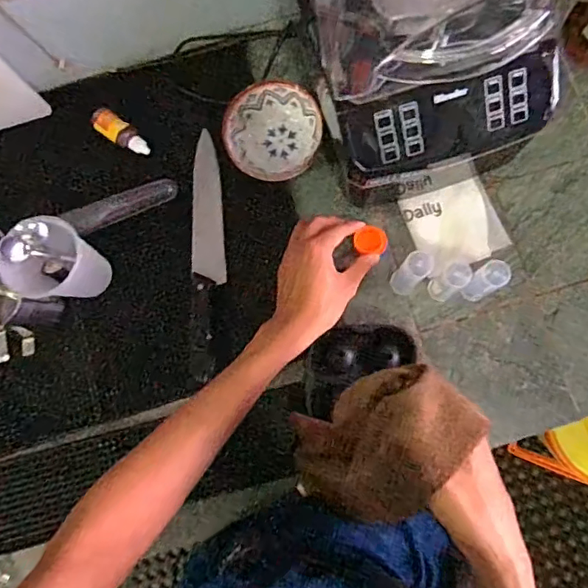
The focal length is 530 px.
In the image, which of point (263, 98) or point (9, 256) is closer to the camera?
point (9, 256)

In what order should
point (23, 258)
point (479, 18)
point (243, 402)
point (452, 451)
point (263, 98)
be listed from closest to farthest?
point (452, 451) < point (479, 18) < point (243, 402) < point (23, 258) < point (263, 98)

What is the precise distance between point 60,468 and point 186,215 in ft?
1.135

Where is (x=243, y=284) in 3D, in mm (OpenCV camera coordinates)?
(-60, -17, 680)

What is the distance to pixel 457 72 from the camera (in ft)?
1.517

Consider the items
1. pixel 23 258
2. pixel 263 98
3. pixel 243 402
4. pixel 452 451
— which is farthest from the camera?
pixel 263 98

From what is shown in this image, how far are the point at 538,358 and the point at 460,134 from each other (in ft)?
0.965

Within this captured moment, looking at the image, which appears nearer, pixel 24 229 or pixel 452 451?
pixel 452 451

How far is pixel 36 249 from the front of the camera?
0.607 m

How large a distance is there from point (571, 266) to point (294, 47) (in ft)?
1.524

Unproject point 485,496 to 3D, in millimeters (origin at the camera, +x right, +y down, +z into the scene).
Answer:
(141, 143, 390)

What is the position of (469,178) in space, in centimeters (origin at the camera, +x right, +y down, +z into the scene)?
(22.6, -15.1, 64.9)

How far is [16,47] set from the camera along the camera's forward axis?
64.3 cm

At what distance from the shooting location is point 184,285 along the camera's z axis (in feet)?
2.229

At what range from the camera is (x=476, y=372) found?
2.085 ft

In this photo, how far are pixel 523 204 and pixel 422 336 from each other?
21.4 cm

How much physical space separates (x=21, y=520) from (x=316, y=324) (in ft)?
1.464

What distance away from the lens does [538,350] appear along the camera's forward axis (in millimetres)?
626

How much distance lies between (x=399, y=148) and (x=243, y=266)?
0.264 m

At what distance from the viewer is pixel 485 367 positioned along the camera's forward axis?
24.97 inches

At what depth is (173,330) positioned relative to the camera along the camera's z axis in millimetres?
682

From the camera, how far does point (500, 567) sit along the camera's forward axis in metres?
0.379

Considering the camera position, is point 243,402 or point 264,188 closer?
point 243,402
